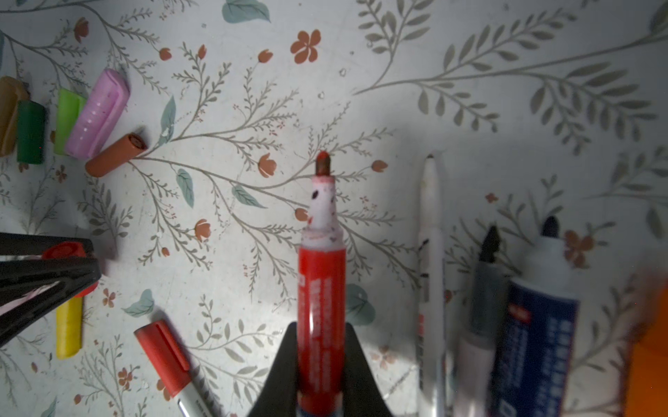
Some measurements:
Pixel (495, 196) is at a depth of 97 mm.
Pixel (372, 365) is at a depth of 110 mm.
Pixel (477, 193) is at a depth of 99 mm.
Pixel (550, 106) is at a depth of 92 mm.
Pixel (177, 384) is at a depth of 129 mm.
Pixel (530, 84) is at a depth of 94 mm.
